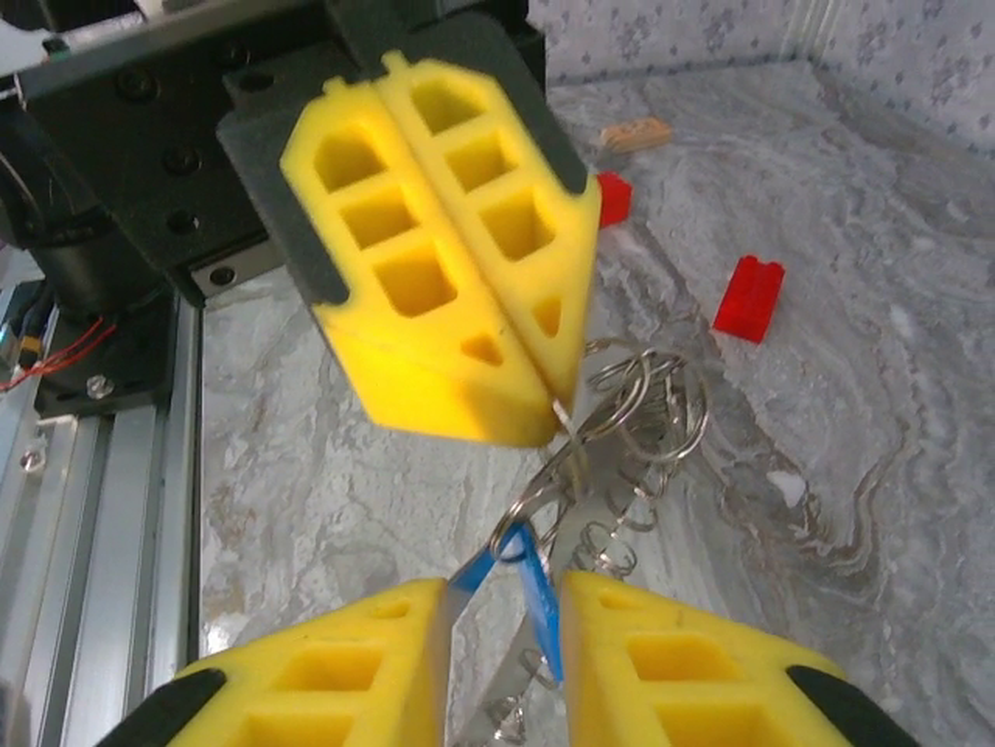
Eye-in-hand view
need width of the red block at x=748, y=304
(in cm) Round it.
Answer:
The real-world width of the red block at x=748, y=304 is close to 3 centimeters.
